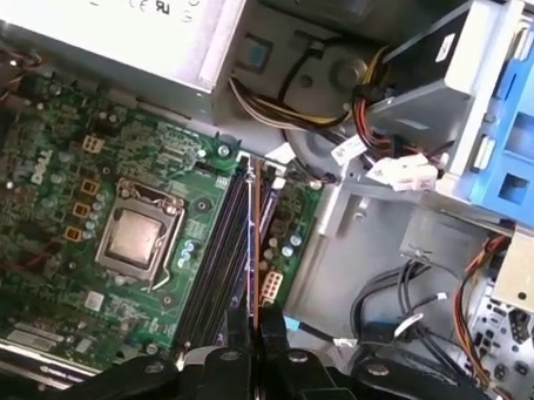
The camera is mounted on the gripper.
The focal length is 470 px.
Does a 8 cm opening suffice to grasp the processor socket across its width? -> Yes
